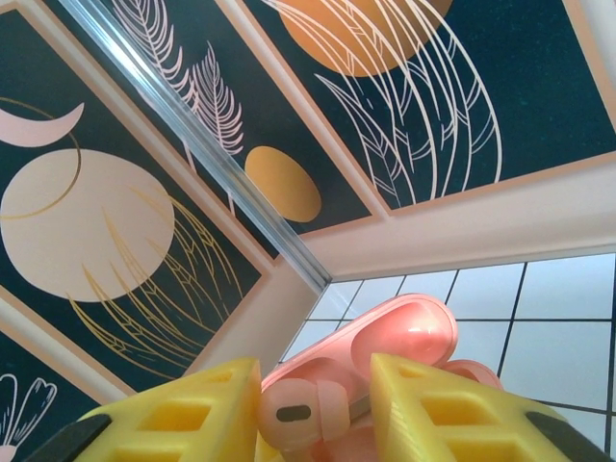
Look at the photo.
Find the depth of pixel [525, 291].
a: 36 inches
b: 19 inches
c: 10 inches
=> b: 19 inches
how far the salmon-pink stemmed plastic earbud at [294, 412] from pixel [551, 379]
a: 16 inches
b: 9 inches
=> a: 16 inches
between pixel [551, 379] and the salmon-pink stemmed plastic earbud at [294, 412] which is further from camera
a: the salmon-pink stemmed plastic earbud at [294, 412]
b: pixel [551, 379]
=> b: pixel [551, 379]
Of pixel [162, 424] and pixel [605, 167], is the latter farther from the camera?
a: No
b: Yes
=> b: Yes
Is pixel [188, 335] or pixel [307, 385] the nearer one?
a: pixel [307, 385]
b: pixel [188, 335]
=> a: pixel [307, 385]
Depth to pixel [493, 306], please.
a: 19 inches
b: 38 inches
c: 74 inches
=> a: 19 inches
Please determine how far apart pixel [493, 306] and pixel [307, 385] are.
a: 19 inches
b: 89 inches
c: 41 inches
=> a: 19 inches
